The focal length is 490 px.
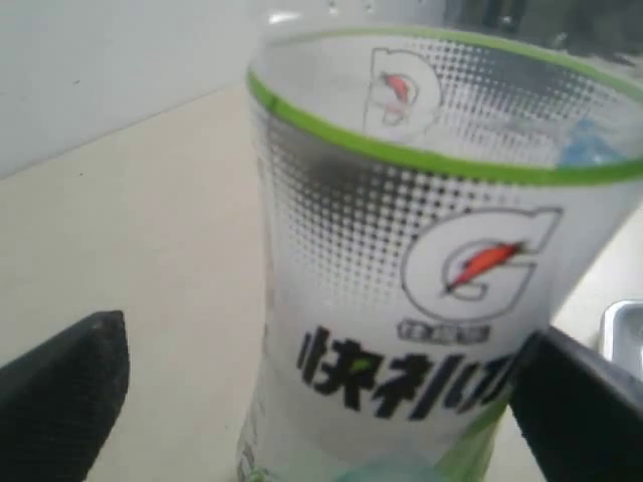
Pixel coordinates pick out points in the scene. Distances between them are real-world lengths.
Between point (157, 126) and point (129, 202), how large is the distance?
0.106 m

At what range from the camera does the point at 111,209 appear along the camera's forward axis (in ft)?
0.893

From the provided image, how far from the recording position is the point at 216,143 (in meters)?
0.356

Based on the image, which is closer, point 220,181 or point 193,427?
point 193,427

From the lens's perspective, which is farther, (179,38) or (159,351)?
(179,38)

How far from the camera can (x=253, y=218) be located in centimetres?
28.1

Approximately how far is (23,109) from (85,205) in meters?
0.074

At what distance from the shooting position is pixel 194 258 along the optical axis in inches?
9.65

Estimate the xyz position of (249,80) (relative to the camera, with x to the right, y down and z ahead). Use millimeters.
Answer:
(-66, -129, 466)

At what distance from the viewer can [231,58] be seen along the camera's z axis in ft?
1.480

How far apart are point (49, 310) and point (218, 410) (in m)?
0.087

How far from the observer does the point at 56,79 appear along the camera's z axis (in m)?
0.305

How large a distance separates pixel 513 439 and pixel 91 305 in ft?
0.580

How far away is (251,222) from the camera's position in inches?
10.91

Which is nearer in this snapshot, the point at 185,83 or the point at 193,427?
the point at 193,427

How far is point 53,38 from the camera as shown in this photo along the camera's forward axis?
0.293 metres

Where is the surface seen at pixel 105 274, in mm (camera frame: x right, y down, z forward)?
(-98, 26, 229)

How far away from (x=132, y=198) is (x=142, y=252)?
5.2cm

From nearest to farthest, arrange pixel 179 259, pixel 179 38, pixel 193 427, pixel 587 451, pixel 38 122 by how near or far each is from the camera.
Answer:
pixel 587 451 < pixel 193 427 < pixel 179 259 < pixel 38 122 < pixel 179 38

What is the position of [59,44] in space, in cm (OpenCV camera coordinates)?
(-15.5, -10.4, 29.8)

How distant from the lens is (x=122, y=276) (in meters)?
0.229

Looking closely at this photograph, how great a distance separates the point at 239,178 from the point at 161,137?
0.078 metres

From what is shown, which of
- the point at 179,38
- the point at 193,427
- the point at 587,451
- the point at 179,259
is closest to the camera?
the point at 587,451
